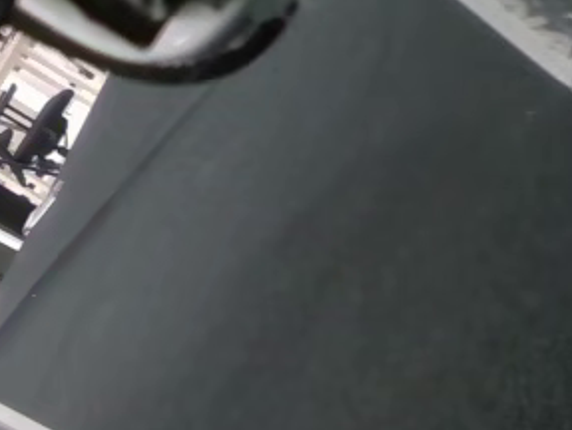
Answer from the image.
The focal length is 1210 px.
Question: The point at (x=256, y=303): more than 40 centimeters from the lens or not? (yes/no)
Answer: no

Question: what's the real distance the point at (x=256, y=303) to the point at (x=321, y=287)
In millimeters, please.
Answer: 36 millimeters

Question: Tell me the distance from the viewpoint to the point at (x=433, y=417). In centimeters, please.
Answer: 17.1 centimeters

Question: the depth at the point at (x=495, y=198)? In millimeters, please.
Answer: 198 millimeters

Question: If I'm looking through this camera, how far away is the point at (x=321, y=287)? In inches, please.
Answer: 9.7 inches

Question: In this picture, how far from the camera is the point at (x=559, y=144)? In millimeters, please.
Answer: 188 millimeters

